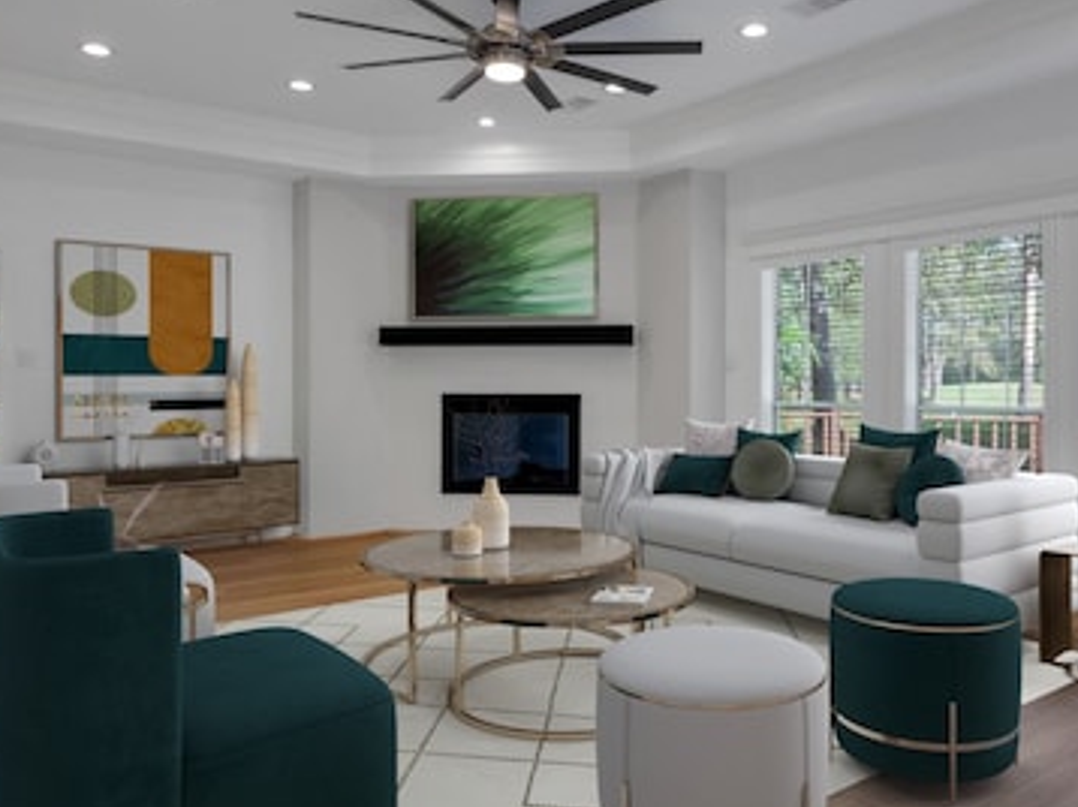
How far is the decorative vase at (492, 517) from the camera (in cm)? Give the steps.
Edges: (488, 476), (495, 551)
True span ≈ 31.3 cm
Span in the image = √((495 - 488)² + (551 - 476)²) = 75 px
Focal length ≈ 940 px
Depth = focal length · true span / span in the image = 940 · 31.3 / 75 = 392.3 cm
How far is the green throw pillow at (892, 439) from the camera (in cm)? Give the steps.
Edges: (856, 439), (937, 446)
True span ≈ 41.1 cm
Span in the image = √((937 - 856)² + (446 - 439)²) = 81 px
Depth = focal length · true span / span in the image = 940 · 41.1 / 81 = 477.0 cm
